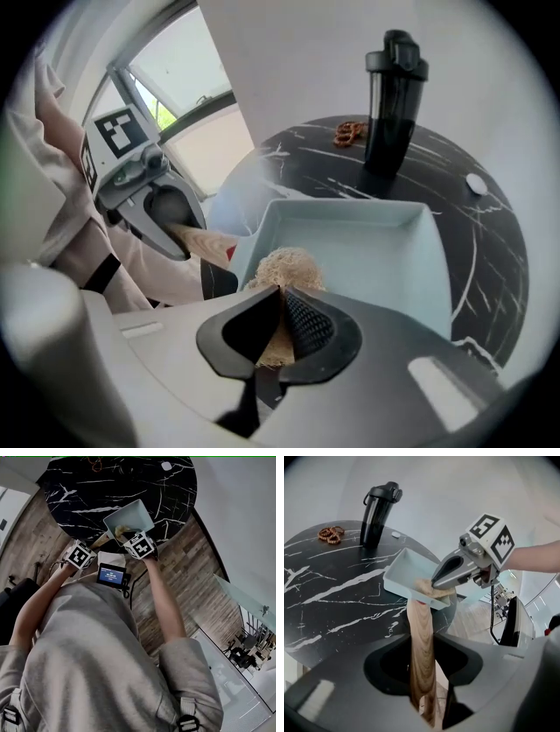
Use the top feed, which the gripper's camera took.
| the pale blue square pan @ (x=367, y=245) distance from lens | 0.138 m |
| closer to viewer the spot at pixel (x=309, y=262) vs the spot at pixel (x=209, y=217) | the spot at pixel (x=309, y=262) |
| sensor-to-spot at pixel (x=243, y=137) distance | 0.944 m |
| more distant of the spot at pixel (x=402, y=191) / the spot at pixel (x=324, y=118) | the spot at pixel (x=324, y=118) |
